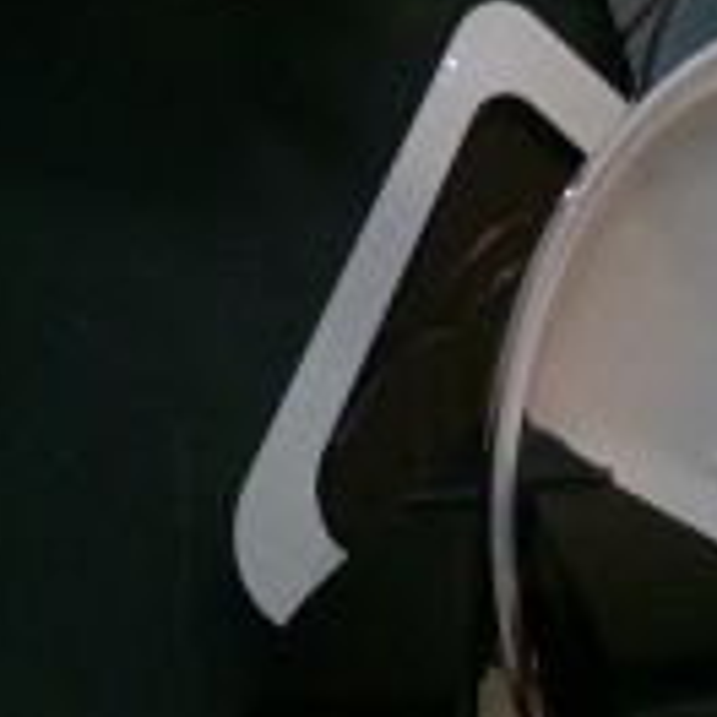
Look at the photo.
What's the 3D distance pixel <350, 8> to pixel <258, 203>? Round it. 5 cm
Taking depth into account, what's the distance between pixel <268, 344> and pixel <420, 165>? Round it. 5 cm
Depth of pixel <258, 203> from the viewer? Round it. 23 cm
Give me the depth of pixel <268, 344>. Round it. 23 cm
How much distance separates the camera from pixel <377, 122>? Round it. 24 cm
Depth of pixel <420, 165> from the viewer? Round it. 21 cm
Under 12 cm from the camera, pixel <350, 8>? no
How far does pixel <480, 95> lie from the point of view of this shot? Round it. 22 cm
